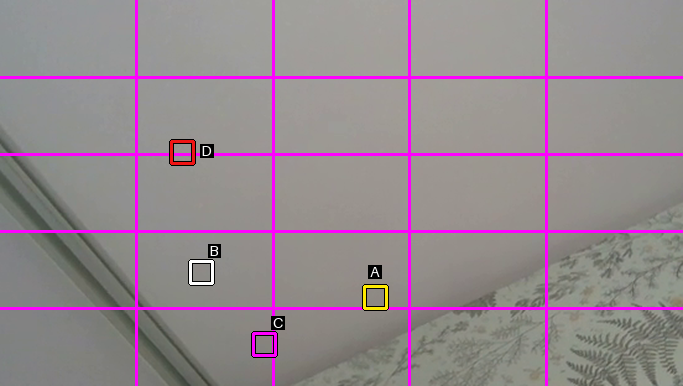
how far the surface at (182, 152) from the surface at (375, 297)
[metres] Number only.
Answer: 0.273
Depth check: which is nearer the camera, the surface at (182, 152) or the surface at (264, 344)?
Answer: surface at (182, 152)
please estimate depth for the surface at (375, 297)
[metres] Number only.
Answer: 0.645
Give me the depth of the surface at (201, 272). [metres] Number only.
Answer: 0.601
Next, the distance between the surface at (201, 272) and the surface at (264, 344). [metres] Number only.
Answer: 0.122
